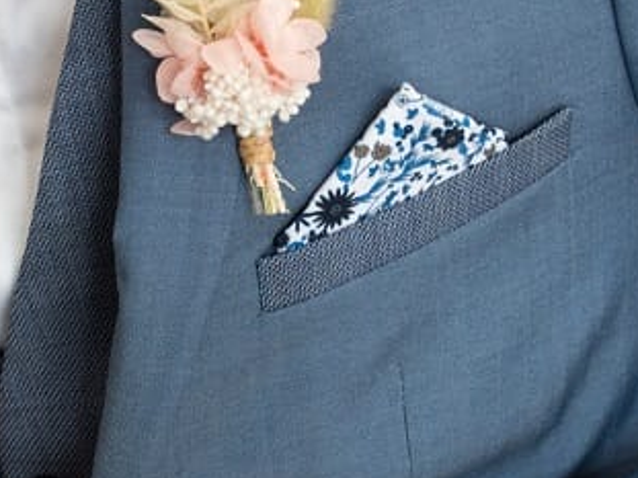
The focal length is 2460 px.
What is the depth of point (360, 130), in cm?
78.5
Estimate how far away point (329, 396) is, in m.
0.803
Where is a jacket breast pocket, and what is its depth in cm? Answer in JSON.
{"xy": [413, 220], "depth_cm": 79.7}
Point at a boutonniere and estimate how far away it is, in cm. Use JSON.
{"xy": [224, 11], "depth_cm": 75.9}
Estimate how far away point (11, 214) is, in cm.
83.4
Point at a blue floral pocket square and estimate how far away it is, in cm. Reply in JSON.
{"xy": [394, 165], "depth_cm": 78.5}
